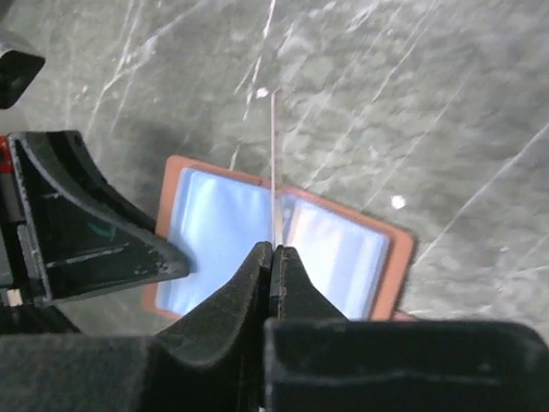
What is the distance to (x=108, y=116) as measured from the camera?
40.1 centimetres

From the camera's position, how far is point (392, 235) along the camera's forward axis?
24.3cm

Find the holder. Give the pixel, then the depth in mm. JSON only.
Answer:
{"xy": [337, 247], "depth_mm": 257}

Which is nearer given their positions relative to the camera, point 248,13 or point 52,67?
point 248,13

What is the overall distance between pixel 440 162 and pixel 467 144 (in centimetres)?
1.6

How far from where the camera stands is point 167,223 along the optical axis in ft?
1.00

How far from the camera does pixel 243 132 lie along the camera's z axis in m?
0.31

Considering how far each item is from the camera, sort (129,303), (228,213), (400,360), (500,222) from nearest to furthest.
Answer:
(400,360)
(500,222)
(228,213)
(129,303)

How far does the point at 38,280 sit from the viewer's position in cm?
27.7

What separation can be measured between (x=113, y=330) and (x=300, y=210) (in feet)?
0.75

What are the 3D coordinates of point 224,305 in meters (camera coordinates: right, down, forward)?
(-0.010, 0.020, 0.096)

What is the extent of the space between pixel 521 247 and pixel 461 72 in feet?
0.28

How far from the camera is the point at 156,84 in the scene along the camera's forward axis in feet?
1.18

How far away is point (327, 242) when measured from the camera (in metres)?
0.26

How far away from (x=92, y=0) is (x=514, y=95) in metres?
0.36

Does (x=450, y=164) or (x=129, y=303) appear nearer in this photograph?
(x=450, y=164)

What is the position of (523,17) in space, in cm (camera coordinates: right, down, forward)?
(11.0, -8.3, 20.1)

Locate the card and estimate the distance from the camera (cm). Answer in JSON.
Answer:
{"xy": [272, 155], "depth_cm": 29.2}

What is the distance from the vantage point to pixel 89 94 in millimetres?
418
